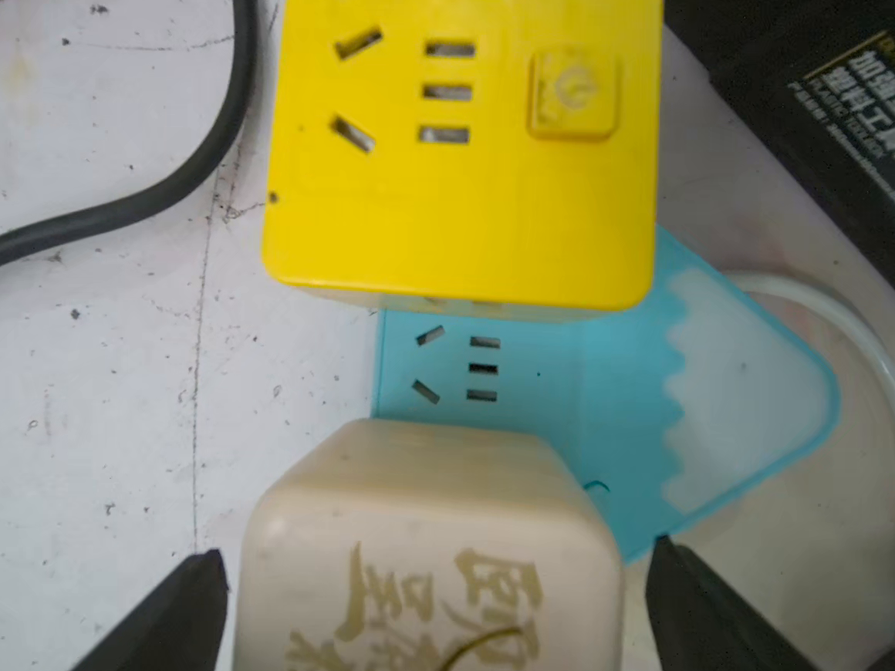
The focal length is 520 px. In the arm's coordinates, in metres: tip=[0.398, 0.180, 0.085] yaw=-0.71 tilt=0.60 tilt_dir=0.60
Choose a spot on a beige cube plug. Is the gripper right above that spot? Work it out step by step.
Beige cube plug: pixel (420, 593)
Spot straight below the gripper: (434, 579)
Offset right in the picture: about -0.007 m
Offset up in the picture: about 0.008 m (as if seen from straight overhead; perspective puts the point's pixel below the landing spot)
Picture right, in the arm's axes = (cos(yaw), sin(yaw)) = (cos(-0.71), sin(-0.71)) = (0.758, -0.652)
Picture up, in the arm's axes = (-sin(yaw), cos(yaw)) = (0.652, 0.758)
Move = offset right * picture right + offset up * picture up = -0.007 * (0.758, -0.652) + 0.008 * (0.652, 0.758) = (0.000, 0.011) m
Goal = tip + move = (0.398, 0.180) + (0.000, 0.011) = (0.398, 0.191) m
Length of the move = sqrt(0.000^2 + 0.011^2) = 0.011 m
Lined up (within 0.02 m)? 0.011 < 0.02, so yes
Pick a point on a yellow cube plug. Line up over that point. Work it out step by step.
Yellow cube plug: pixel (467, 103)
Spot straight below the gripper: (434, 579)
Offset right in the picture: about 0.000 m
Offset up in the picture: about 0.074 m
Picture right, in the arm's axes = (cos(yaw), sin(yaw)) = (cos(-0.71), sin(-0.71)) = (0.758, -0.652)
Picture up, in the arm's axes = (-sin(yaw), cos(yaw)) = (0.652, 0.758)
Move = offset right * picture right + offset up * picture up = 0.000 * (0.758, -0.652) + 0.074 * (0.652, 0.758) = (0.048, 0.056) m
Goal = tip + move = (0.398, 0.180) + (0.048, 0.056) = (0.446, 0.236) m
Length of the move = sqrt(0.048^2 + 0.056^2) = 0.074 m
Lined up already (within 0.02 m)? 0.074 >= 0.02, so no
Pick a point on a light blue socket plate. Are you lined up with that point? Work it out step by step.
Light blue socket plate: pixel (579, 375)
Spot straight below the gripper: (434, 579)
Offset right in the picture: about 0.041 m
Offset up in the picture: about 0.032 m
Picture right, in the arm's axes = (cos(yaw), sin(yaw)) = (cos(-0.71), sin(-0.71)) = (0.758, -0.652)
Picture up, in the arm's axes = (-sin(yaw), cos(yaw)) = (0.652, 0.758)
Move = offset right * picture right + offset up * picture up = 0.041 * (0.758, -0.652) + 0.032 * (0.652, 0.758) = (0.052, -0.002) m
Goal = tip + move = (0.398, 0.180) + (0.052, -0.002) = (0.450, 0.178) m
Length of the move = sqrt(0.052^2 + (-0.002)^2) = 0.052 m
Lined up (within 0.02 m)? 0.052 >= 0.02, so no
